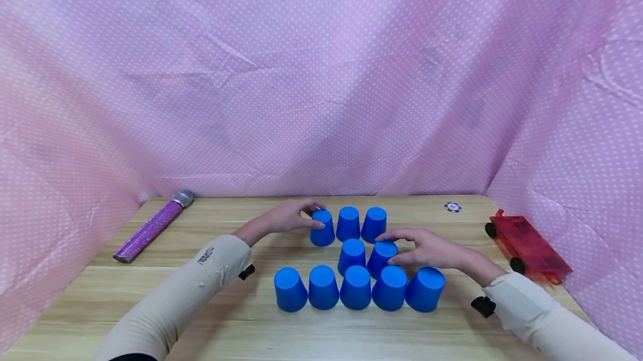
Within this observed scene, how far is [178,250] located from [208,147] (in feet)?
0.958

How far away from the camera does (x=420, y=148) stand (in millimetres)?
571

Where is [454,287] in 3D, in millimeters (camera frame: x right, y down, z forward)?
(262, 234, 468)

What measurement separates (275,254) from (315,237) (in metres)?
0.102

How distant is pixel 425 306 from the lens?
423mm

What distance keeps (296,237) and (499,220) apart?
0.474 meters

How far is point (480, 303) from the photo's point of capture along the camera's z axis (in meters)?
0.394

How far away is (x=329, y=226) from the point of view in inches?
21.36

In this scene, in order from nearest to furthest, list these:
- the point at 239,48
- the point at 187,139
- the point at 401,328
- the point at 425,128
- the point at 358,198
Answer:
1. the point at 401,328
2. the point at 239,48
3. the point at 425,128
4. the point at 187,139
5. the point at 358,198

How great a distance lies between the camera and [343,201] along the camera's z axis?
2.259 feet

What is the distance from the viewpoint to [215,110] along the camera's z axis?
566mm

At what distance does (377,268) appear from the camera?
459 millimetres

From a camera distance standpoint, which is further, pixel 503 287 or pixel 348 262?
pixel 348 262

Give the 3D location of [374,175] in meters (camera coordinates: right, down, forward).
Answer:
(0.147, -0.016, 0.657)

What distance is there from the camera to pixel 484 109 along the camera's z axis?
1.751 feet

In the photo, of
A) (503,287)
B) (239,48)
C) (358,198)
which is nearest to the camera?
(503,287)

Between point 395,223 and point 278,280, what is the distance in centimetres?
32.6

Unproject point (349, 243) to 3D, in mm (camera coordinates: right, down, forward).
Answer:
(55, 138, 465)

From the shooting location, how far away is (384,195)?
0.701 meters

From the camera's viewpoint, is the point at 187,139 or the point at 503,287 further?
the point at 187,139

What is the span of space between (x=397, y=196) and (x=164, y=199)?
697 millimetres

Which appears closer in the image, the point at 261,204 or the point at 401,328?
the point at 401,328

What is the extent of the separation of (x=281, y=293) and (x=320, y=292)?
71mm
